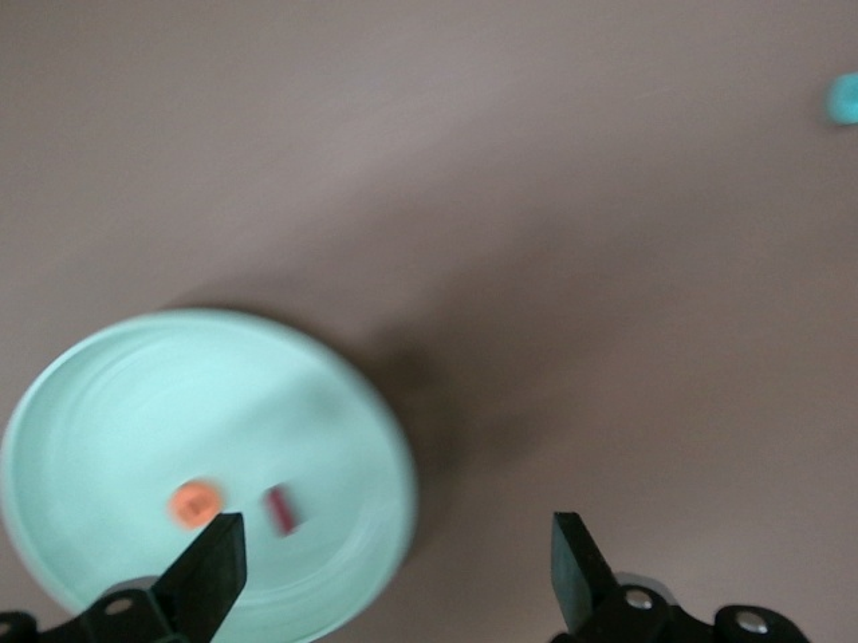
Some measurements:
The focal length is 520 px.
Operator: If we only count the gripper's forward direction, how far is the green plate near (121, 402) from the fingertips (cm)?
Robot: 9.8 centimetres.
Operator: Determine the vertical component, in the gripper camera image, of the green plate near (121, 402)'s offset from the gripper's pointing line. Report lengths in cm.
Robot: Up 1.6 centimetres.
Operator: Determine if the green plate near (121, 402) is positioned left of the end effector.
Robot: Yes.
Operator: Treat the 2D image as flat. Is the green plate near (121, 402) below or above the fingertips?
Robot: Above.
